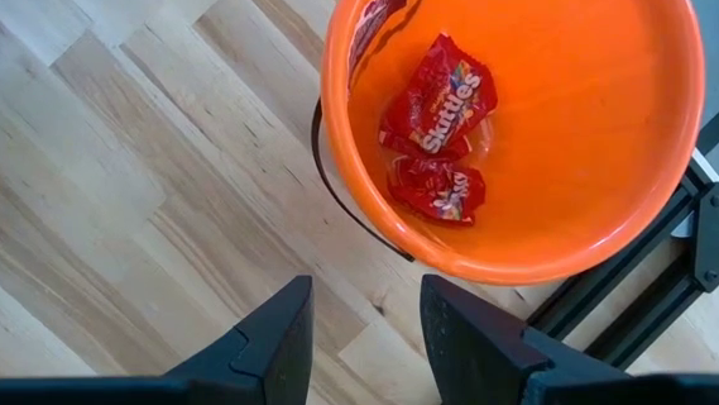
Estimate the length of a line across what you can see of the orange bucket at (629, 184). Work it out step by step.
Actual size: about 16.4 cm
Edge pixels: (330, 139), (695, 139)
Apparent size = 695 - 330 = 365 px
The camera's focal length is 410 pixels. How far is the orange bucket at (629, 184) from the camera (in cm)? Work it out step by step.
Depth = focal length * actual size / apparent size = 410 * 16.4 / 365 = 18.4 cm
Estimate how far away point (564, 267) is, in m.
0.176
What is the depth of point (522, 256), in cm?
18.8
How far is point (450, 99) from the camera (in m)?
0.277
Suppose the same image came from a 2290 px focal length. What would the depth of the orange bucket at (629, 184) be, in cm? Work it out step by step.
Depth = focal length * actual size / apparent size = 2290 * 16.4 / 365 = 102.9 cm
